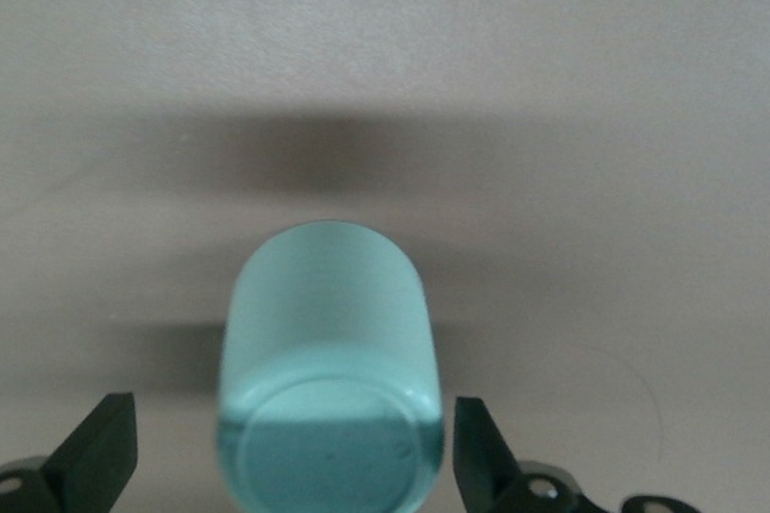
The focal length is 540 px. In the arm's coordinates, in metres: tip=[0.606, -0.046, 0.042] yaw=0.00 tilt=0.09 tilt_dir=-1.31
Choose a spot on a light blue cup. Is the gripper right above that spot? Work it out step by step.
Light blue cup: at (330, 428)
Going straight down, the gripper lands at: (300, 410)
Gap right in the image ≈ 0.009 m
Gap up in the image ≈ 0.018 m, after correcting for the viewing angle (in raw pixels, the point is below the landing spot)
Image right, in the arm's axes = (cos(yaw), sin(yaw)) = (cos(0.00), sin(0.00)) = (1.000, 0.000)
Image up, in the arm's axes = (-sin(yaw), cos(yaw)) = (0.000, 1.000)
Move = gap right × image right + gap up × image up = 0.009 × (1.000, 0.000) + 0.018 × (0.000, 1.000) = (0.009, 0.018) m
Target = tip + move = (0.606, -0.046) + (0.009, 0.018) = (0.615, -0.028) m
Distance to move = √(0.009² + 0.018²) = 0.02012 m
Lined up (within 0.02 m)? 0.02012 ≥ 0.02, so no
